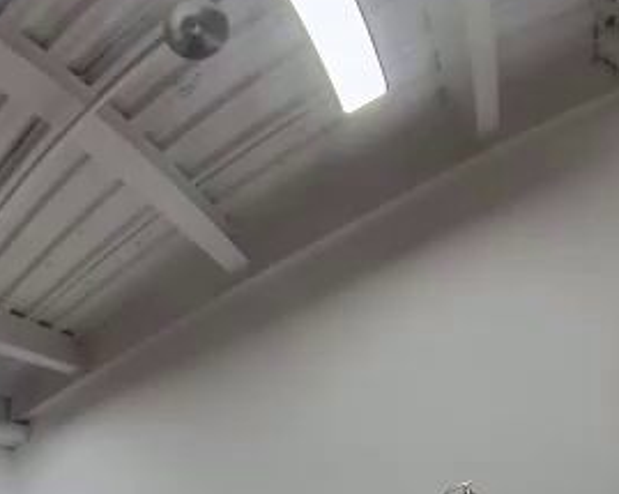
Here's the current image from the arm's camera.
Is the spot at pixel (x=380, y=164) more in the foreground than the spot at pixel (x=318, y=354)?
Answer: no
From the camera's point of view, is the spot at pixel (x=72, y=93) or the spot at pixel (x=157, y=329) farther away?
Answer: the spot at pixel (x=157, y=329)
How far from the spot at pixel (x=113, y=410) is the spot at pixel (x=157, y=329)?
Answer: 0.76m
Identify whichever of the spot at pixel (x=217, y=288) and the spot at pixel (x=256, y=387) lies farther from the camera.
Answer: the spot at pixel (x=217, y=288)
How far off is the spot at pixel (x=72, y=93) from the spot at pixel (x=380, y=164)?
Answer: 1.74m
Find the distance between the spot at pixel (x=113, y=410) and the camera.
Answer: 2.12m
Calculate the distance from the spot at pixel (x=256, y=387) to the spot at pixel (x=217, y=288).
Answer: 0.71m
